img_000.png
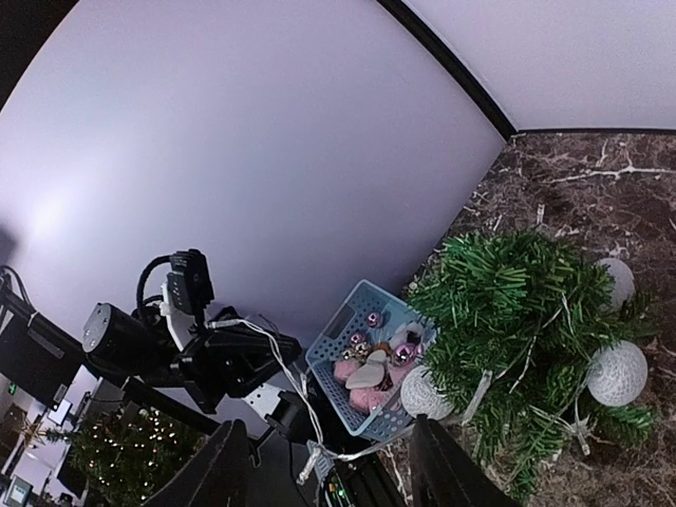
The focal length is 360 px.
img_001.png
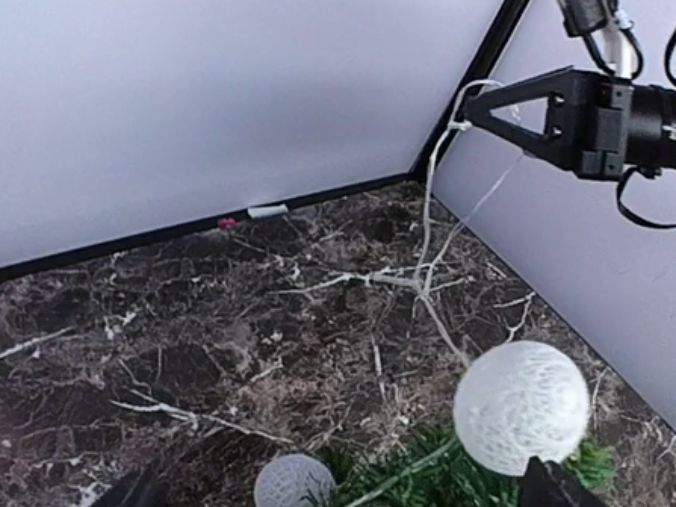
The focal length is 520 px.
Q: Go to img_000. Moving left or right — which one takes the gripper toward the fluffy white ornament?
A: Right.
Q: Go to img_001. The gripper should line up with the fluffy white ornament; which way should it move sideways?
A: Right.
